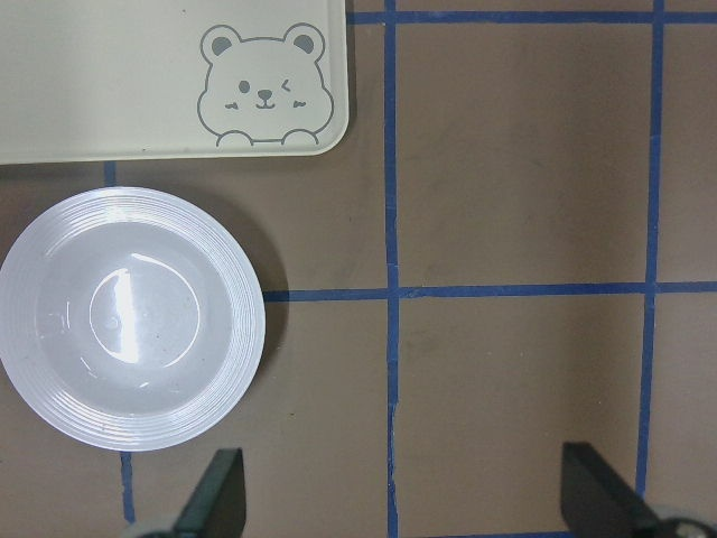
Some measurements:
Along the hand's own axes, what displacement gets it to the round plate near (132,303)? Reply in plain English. About 21.2 cm to the left, 0.1 cm up and 29.5 cm forward.
